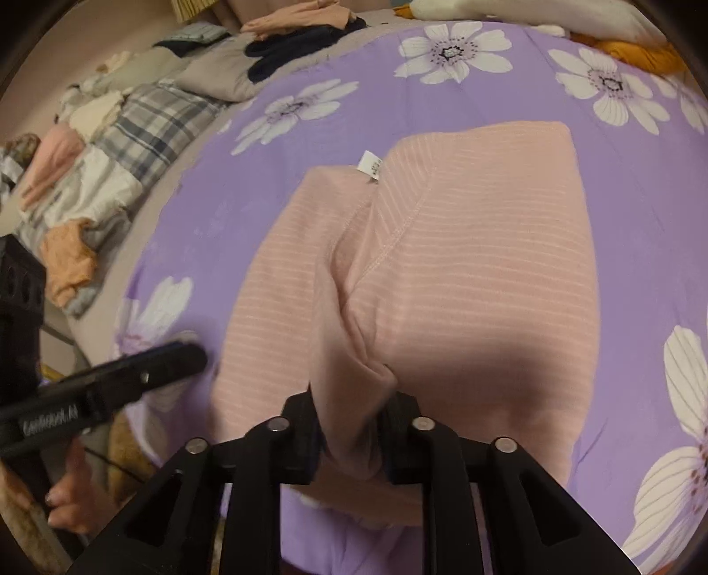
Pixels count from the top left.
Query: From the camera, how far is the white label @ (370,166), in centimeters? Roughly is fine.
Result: 19
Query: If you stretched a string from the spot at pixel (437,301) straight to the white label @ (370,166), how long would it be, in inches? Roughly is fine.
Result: 5
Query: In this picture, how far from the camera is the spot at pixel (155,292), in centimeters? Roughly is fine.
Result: 27
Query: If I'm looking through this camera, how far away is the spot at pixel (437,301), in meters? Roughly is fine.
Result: 0.12
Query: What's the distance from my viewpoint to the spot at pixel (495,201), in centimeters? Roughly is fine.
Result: 13
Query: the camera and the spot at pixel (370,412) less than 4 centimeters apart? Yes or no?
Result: no
